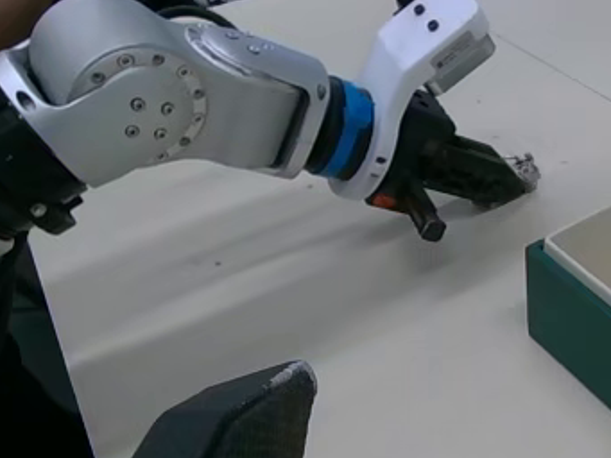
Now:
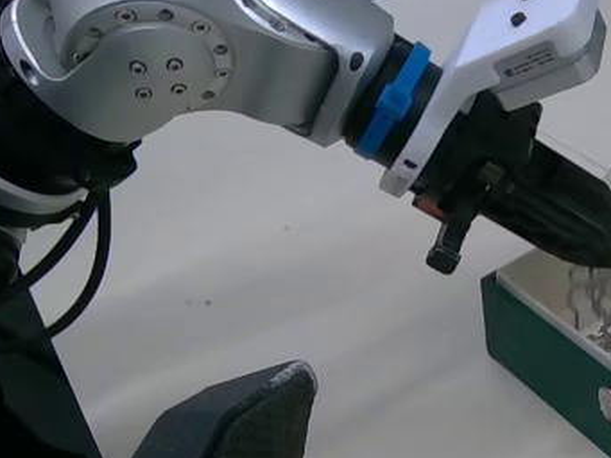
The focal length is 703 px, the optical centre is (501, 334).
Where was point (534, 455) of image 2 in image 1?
[579, 457]
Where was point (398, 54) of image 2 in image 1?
moved
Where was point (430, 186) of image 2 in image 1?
moved
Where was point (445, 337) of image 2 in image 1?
[480, 313]
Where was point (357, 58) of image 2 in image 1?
moved
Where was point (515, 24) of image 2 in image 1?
moved
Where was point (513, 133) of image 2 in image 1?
moved
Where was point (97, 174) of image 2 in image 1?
moved
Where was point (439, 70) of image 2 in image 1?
moved
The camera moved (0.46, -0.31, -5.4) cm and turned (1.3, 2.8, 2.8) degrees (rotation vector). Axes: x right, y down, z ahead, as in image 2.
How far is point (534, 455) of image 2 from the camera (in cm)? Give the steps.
Same point in image 1: (579, 457)
Lens distortion: small
With the camera's turn undone = (579, 457) rotated by (-1.3, -2.8, -2.8) degrees = (551, 470)
Disparity in x = 551 − 534 = 17 px
Pixels from centre = 551 − 501 = 50 px
Depth = (focal length × move right − pixels from centre × move ahead) ÷ disparity = (703 × 0.46 − 50 × (-5.4)) ÷ 17 = (323.38 − (-270)) ÷ 17 = 593.38 ÷ 17 = 34.9 cm
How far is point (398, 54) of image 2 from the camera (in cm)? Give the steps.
Same point in image 1: it moved, so can't triangulate
Depth by eye ≈ 27.2 cm
